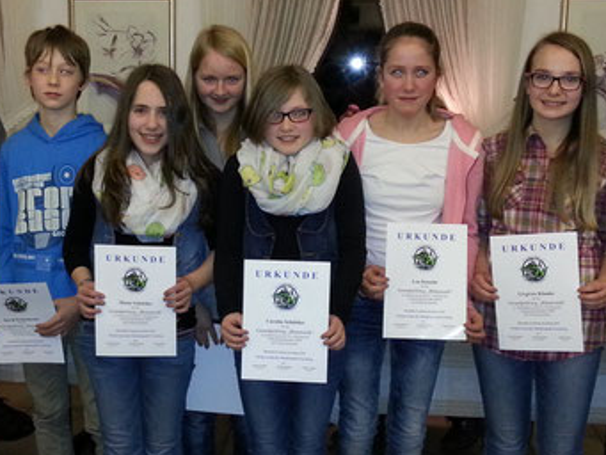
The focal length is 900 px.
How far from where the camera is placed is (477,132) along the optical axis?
7.67 feet

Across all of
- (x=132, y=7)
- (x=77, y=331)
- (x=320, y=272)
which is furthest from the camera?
(x=132, y=7)

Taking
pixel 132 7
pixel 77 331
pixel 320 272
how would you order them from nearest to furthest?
pixel 320 272 < pixel 77 331 < pixel 132 7

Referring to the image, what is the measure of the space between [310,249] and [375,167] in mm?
282

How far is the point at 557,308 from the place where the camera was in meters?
2.23

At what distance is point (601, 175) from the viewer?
88.2 inches

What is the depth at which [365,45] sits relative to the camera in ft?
17.0

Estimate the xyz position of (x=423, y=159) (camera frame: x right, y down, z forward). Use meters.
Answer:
(0.30, -0.17, 2.26)

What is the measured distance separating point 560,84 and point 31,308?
57.5 inches

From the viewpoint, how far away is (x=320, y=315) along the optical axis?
2.10 metres

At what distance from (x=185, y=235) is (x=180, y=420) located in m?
0.48

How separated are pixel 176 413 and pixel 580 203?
1123 mm

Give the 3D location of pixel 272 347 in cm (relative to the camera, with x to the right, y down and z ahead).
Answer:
(-7, 28, 211)

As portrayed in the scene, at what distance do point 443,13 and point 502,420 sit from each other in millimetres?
3054

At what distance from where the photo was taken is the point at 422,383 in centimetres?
238

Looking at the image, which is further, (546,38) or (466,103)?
(466,103)

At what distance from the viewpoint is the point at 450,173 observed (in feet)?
7.40

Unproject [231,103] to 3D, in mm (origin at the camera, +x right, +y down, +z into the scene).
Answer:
(-196, -339, 2460)

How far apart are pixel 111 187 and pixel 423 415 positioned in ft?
3.36

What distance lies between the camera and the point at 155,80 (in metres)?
2.16

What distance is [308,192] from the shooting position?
2.08 metres

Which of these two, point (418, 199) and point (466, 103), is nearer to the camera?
point (418, 199)

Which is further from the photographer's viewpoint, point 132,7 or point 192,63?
point 132,7
